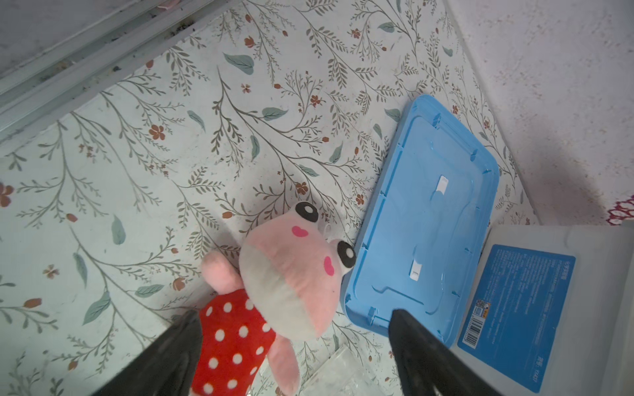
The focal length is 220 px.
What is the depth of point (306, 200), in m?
0.280
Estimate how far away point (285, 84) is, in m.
0.268
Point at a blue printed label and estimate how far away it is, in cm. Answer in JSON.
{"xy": [507, 334], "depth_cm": 32.3}
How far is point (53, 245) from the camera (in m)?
0.189
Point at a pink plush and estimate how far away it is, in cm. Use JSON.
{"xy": [274, 306], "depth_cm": 18.9}
